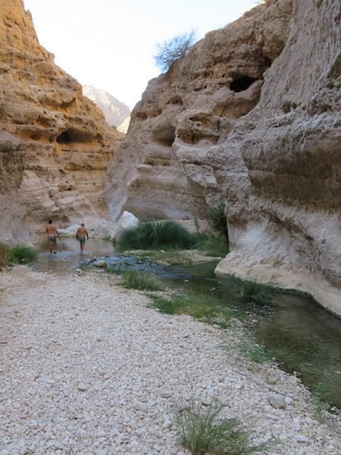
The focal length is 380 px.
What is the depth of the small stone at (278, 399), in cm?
326.2
